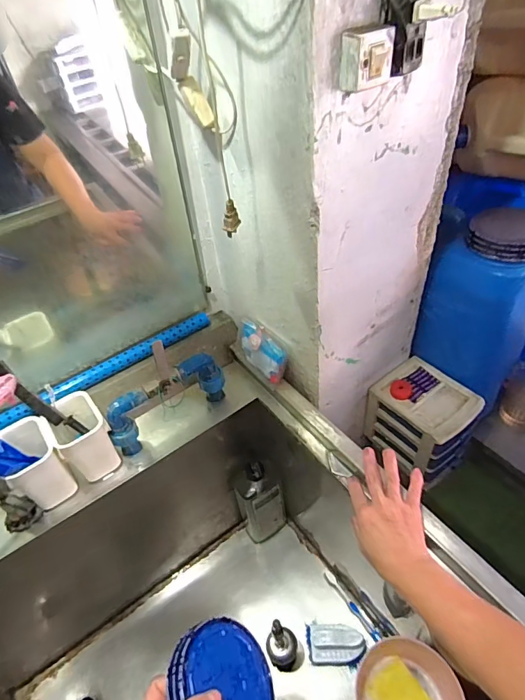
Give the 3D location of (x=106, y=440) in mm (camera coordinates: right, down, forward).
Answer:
(-230, 133, 634)

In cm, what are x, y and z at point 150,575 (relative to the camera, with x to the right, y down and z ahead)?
(-23.7, 47.8, 91.4)

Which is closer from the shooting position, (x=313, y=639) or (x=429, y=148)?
(x=429, y=148)

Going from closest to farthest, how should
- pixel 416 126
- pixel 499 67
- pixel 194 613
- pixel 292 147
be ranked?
pixel 292 147 → pixel 416 126 → pixel 499 67 → pixel 194 613

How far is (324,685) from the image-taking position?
30.11 inches

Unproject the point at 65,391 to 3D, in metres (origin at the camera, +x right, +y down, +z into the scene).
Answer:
(-0.304, 0.064, 0.666)

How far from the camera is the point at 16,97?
104.4 centimetres

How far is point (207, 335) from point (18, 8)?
2.076m

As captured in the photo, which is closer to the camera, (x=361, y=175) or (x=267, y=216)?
(x=361, y=175)

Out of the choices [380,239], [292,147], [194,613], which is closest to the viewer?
[292,147]

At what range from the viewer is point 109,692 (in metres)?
0.784

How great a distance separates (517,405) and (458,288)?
295mm

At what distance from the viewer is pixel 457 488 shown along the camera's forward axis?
2.680ft

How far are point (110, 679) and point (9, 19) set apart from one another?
2.499 metres

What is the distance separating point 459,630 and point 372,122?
524mm

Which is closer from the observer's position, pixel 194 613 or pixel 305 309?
pixel 305 309

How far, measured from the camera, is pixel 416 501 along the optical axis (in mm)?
551

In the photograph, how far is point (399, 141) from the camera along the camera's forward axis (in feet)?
1.677

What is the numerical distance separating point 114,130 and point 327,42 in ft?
7.976

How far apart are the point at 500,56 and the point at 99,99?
88.56 inches

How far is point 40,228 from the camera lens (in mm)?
1391

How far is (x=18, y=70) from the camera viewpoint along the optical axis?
2.029 metres

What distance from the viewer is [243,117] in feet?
1.686
